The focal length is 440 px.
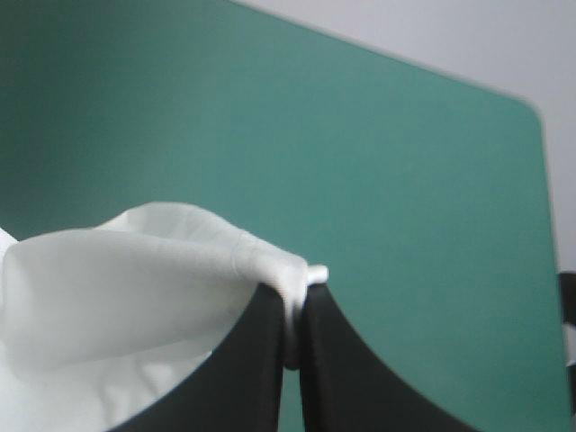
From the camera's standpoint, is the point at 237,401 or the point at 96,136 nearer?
the point at 237,401

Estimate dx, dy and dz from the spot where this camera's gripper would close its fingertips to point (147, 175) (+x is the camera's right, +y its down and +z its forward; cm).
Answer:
(-13.0, -5.1, 28.6)

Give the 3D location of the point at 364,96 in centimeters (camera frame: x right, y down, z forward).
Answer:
(9.2, -11.6, 52.4)

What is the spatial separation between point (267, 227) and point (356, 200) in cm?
10.5

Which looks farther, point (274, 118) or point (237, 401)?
point (274, 118)

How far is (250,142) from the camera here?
45.6 cm

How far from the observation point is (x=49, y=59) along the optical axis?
0.410m

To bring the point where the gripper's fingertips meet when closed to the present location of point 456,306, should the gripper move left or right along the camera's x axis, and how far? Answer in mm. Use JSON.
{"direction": "right", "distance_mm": 171}

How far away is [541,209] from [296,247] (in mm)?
320

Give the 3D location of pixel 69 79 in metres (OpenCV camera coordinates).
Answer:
(-0.199, -0.106, 0.412)

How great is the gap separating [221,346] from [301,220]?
35.7 cm

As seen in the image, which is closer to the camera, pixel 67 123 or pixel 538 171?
pixel 67 123

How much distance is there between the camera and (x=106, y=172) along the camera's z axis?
0.398 meters

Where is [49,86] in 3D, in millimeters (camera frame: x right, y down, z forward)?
(-215, -98, 405)

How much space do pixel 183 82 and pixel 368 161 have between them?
0.214 m

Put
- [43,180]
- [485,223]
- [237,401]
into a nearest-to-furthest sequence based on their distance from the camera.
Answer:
[237,401] < [43,180] < [485,223]

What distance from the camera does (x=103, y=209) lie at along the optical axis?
1.262ft

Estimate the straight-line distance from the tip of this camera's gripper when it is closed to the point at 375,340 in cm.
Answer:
32.1

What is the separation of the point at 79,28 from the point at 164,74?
86 millimetres

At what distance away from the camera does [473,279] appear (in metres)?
0.473

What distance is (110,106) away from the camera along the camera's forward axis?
418 millimetres

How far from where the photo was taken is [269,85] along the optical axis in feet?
1.602

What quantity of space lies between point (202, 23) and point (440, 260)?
1.174ft

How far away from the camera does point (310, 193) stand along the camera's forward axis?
0.455 meters

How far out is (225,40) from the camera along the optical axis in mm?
484

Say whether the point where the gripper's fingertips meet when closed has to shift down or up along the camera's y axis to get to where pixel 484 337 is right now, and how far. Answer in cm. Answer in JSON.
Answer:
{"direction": "down", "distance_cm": 11.0}

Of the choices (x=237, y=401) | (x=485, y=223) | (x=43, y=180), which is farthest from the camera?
(x=485, y=223)
